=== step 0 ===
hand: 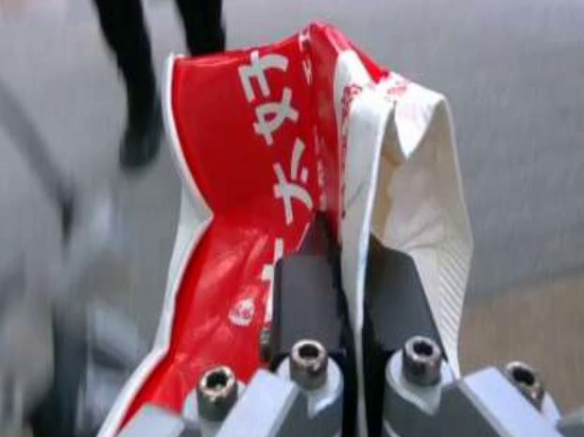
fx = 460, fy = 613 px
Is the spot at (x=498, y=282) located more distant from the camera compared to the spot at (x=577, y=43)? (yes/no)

No.

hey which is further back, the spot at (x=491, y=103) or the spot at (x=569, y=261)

The spot at (x=491, y=103) is farther.

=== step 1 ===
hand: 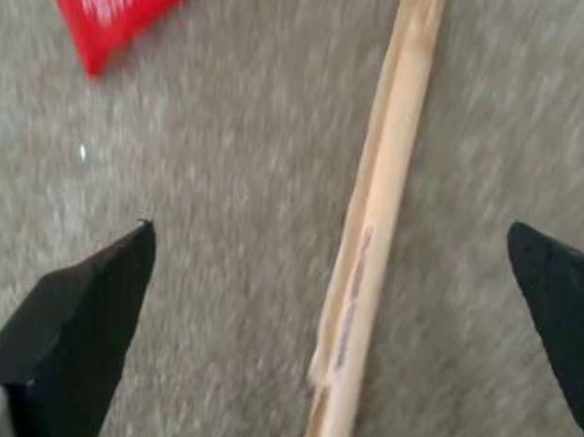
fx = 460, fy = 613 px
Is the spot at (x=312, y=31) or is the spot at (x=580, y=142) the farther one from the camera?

My answer is the spot at (x=312, y=31).

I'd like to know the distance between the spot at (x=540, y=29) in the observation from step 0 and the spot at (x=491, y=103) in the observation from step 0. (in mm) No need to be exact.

501 millimetres

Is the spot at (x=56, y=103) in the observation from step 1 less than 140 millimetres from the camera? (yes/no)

No.

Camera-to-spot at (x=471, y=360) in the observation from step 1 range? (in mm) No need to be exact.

The spot at (x=471, y=360) in the observation from step 1 sits about 124 millimetres away.

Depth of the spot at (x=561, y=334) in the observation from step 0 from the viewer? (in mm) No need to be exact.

About 669 millimetres.

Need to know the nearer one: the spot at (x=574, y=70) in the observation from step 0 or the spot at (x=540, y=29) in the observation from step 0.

the spot at (x=574, y=70) in the observation from step 0

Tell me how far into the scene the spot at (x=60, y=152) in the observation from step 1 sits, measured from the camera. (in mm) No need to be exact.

Somewhere near 174 millimetres.

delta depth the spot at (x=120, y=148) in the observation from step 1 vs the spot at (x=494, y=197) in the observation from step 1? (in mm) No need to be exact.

by 31 millimetres

